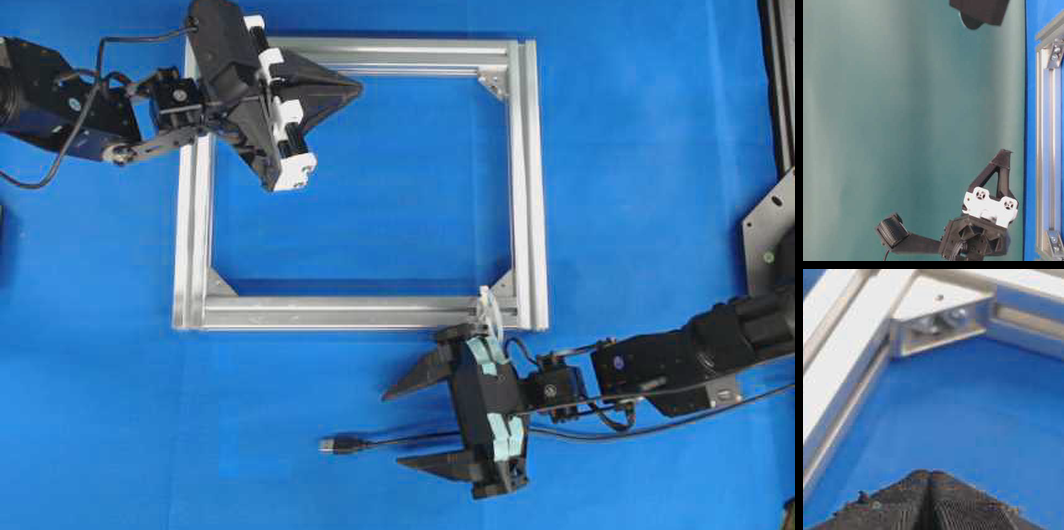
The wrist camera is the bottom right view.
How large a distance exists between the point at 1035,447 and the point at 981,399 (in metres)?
0.03

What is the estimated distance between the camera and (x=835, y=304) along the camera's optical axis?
29.0cm

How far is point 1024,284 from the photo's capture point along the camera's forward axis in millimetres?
303

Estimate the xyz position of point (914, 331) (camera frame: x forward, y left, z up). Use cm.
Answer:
(30.5, 0.7, 2.4)

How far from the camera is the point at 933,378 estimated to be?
0.31 m

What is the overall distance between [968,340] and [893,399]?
4.2 cm

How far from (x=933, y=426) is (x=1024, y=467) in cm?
3.4

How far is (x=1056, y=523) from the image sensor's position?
0.27m

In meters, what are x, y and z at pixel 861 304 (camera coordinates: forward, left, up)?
(0.289, 0.024, 0.032)

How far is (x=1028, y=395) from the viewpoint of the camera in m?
0.30

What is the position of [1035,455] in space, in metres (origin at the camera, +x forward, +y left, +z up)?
(0.285, -0.034, -0.019)

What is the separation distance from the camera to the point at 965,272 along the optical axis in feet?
1.00

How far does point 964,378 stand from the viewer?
30.7 centimetres

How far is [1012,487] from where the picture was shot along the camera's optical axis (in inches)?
10.82

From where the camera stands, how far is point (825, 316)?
0.28m
